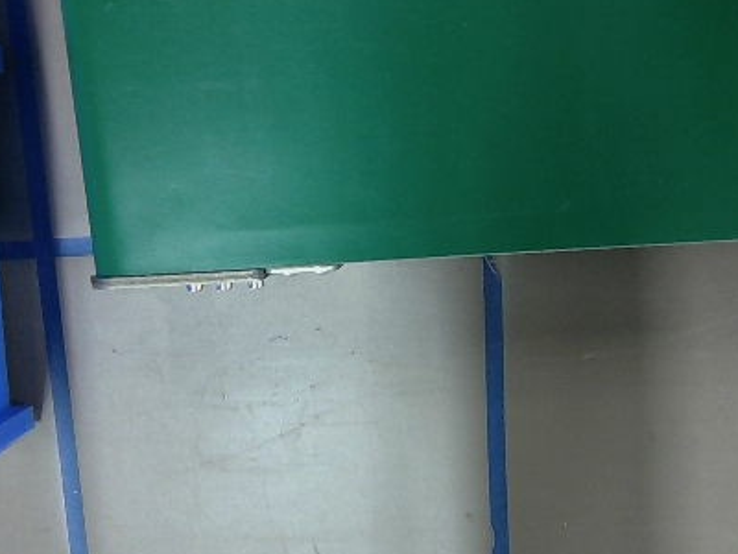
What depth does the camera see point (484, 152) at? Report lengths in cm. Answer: Roughly 38.3 centimeters from the viewpoint.
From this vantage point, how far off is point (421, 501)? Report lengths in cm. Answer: Somewhere near 48.1 centimeters.
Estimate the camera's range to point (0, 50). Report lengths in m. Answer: Approximately 0.458 meters.
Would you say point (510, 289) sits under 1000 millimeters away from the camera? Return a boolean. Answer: true
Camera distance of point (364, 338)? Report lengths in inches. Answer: Estimated at 18.5 inches.
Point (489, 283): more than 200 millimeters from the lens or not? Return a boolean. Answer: true
